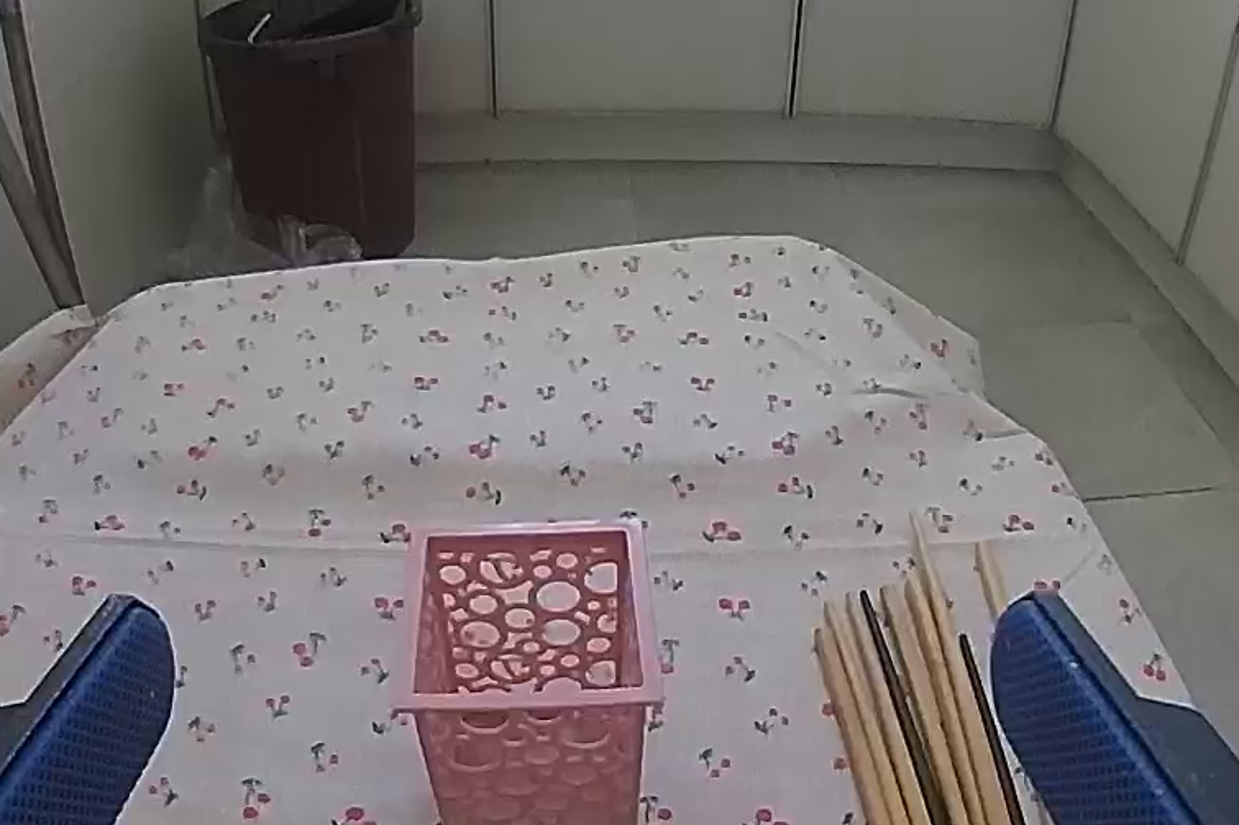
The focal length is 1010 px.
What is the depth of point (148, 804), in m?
0.335
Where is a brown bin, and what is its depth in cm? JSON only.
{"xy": [319, 107], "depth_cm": 104.3}
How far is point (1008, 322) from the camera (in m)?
1.102
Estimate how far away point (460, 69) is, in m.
1.323
